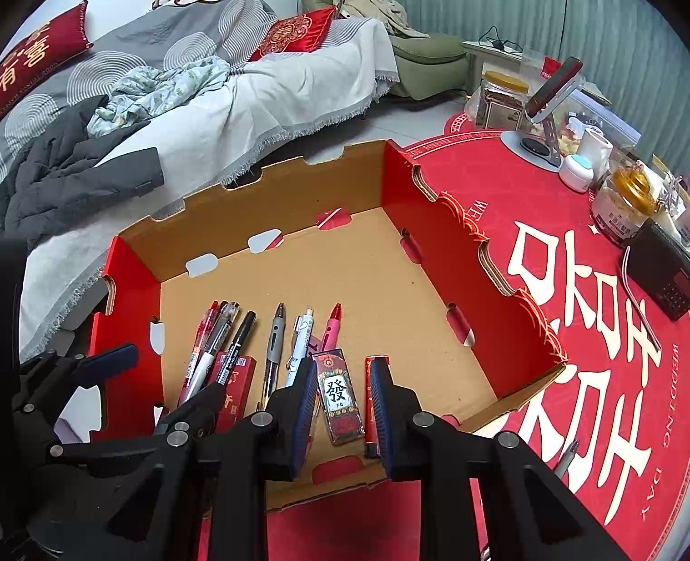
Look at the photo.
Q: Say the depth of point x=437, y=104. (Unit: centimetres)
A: ~157.7 centimetres
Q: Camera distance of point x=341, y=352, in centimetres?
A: ~20.0 centimetres
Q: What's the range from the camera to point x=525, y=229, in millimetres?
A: ~291 millimetres
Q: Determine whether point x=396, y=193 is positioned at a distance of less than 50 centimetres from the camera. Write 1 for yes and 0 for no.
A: 1
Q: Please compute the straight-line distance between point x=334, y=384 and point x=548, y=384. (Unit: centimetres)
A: ~13.8 centimetres
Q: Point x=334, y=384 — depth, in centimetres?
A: ~18.6 centimetres
